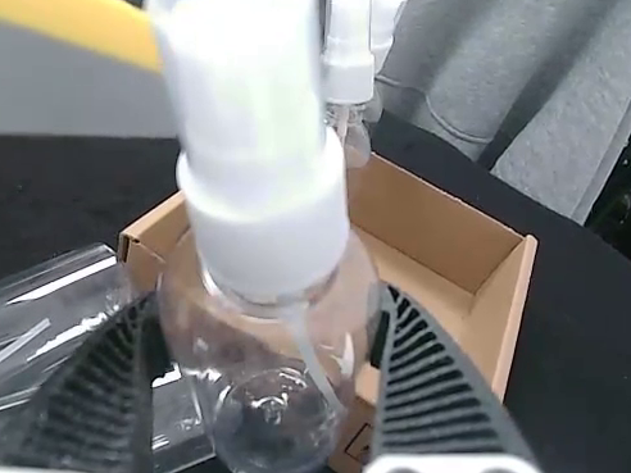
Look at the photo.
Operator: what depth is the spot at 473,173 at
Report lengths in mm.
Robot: 443 millimeters.
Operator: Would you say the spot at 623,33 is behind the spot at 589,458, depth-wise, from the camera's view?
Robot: Yes.
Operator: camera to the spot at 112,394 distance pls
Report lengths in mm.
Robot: 96 millimeters.
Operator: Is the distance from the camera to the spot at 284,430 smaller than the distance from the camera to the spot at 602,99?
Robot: Yes.
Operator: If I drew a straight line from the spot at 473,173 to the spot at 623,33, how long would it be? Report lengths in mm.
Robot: 133 millimeters.
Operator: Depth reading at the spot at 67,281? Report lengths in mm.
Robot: 243 millimeters.
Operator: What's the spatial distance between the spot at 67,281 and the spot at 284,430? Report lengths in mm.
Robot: 156 millimeters.
